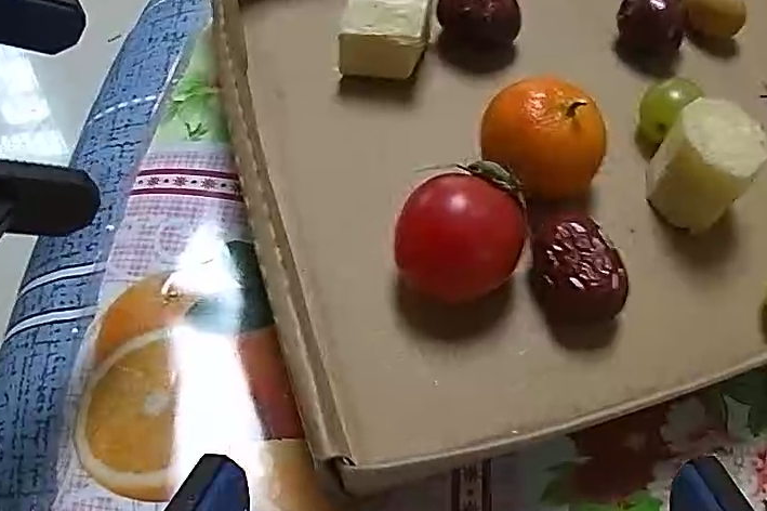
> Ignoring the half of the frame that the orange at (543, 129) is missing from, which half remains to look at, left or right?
Right.
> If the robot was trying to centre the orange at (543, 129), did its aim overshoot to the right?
No.
